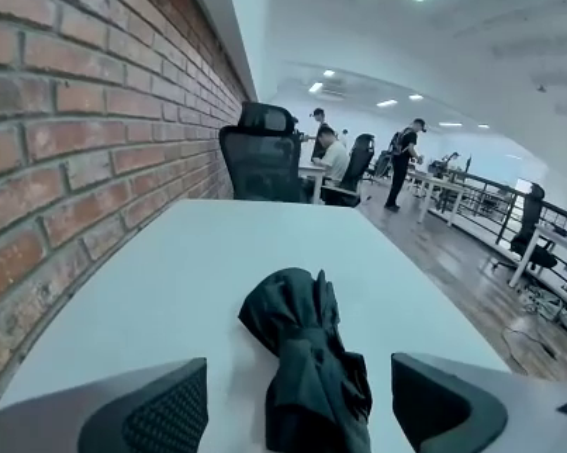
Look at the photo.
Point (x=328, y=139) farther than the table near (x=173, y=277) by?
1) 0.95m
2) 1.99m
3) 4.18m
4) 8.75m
2) 1.99m
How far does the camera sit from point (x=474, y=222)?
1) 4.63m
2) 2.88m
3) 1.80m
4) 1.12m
2) 2.88m
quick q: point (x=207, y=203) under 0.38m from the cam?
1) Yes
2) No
2) No
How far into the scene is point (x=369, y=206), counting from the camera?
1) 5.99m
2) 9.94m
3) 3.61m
3) 3.61m
